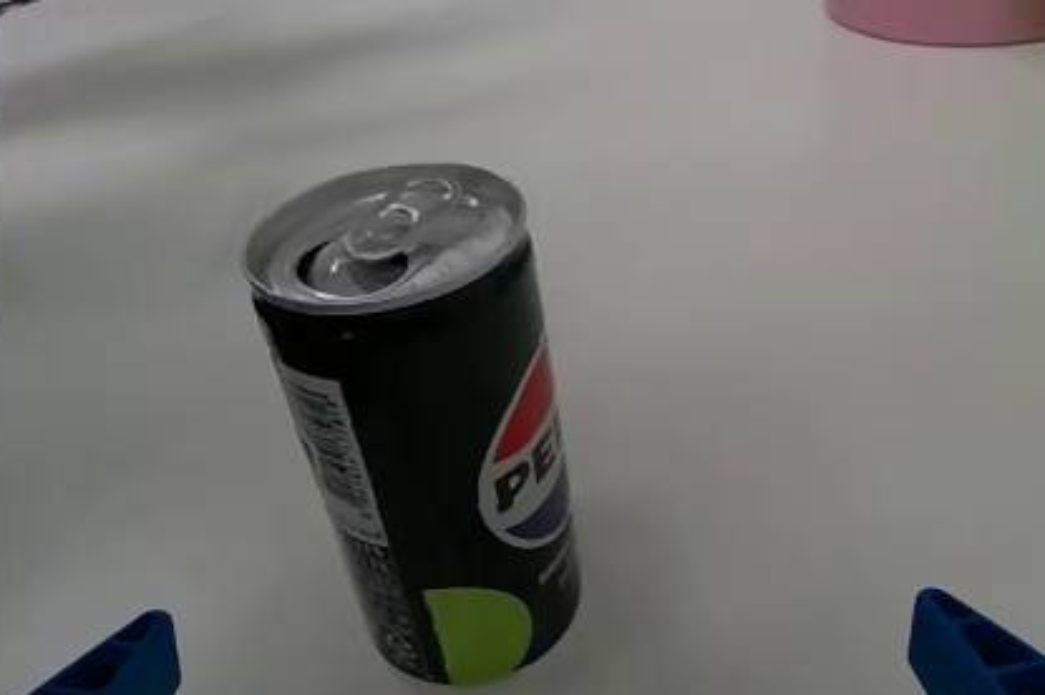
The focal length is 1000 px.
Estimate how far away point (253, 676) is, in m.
0.23
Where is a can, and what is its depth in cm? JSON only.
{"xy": [421, 424], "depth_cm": 17.4}
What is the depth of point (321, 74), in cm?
56.7
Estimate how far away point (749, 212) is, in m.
0.38
